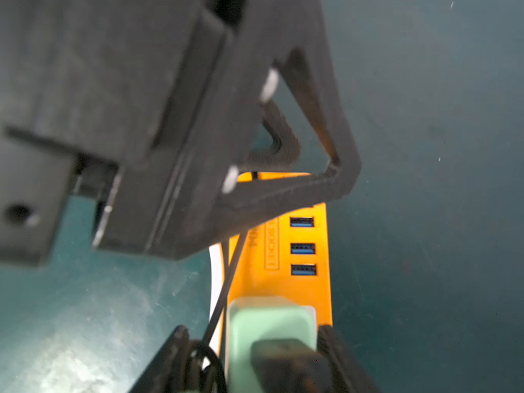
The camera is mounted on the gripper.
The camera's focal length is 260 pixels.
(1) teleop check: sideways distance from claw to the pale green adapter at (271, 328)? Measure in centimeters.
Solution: 0.6cm right
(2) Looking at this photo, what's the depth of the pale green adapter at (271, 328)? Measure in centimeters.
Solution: 7.5cm
